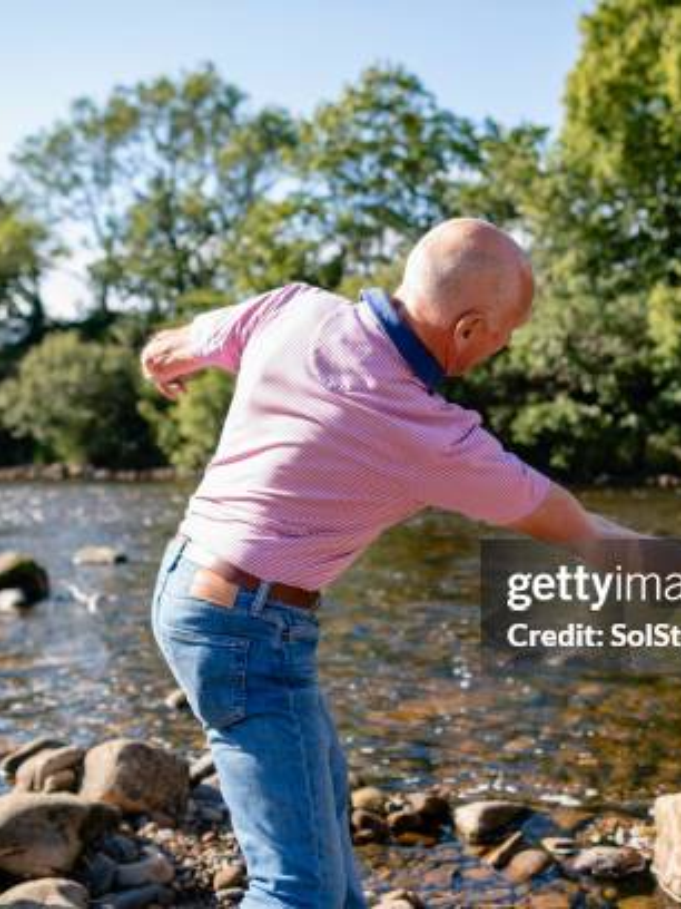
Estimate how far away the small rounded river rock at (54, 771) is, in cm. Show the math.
Edge pixels: (16, 770), (81, 767)
Actual span ~ 36.0 cm
Apparent span = sqrt((81 - 16)**2 + (770 - 767)**2) = 65 px
Focal length ~ 1070 px
Depth = focal length * actual span / apparent span = 1070 * 36.0 / 65 = 592.6 cm
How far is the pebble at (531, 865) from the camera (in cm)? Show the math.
Edge pixels: (507, 878), (547, 851)
Actual span ~ 21.5 cm
Apparent span = sqrt((547 - 507)**2 + (878 - 851)**2) = 48 px
Depth = focal length * actual span / apparent span = 1070 * 21.5 / 48 = 479.3 cm
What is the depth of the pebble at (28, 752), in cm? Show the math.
Edge pixels: (3, 778), (58, 738)
Actual span ~ 40.6 cm
Apparent span = sqrt((58 - 3)**2 + (778 - 738)**2) = 68 px
Depth = focal length * actual span / apparent span = 1070 * 40.6 / 68 = 638.9 cm
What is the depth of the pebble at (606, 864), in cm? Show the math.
Edge pixels: (565, 862), (647, 862)
Actual span ~ 36.6 cm
Apparent span = 647 - 565 = 82 px
Depth = focal length * actual span / apparent span = 1070 * 36.6 / 82 = 477.6 cm
